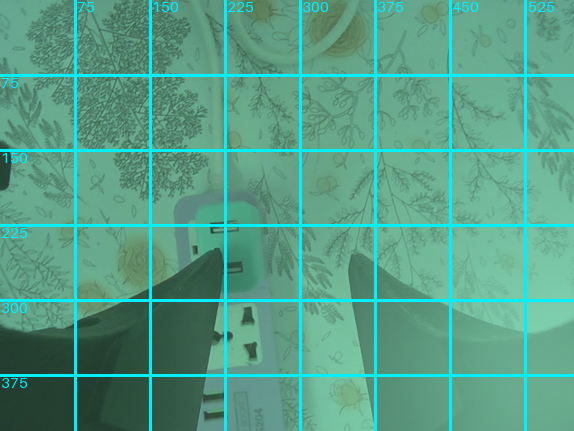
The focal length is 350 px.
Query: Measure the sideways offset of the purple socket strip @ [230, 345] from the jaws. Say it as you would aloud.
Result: left three centimetres
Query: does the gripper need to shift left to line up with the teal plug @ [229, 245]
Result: yes
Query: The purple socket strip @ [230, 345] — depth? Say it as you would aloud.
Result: nineteen centimetres
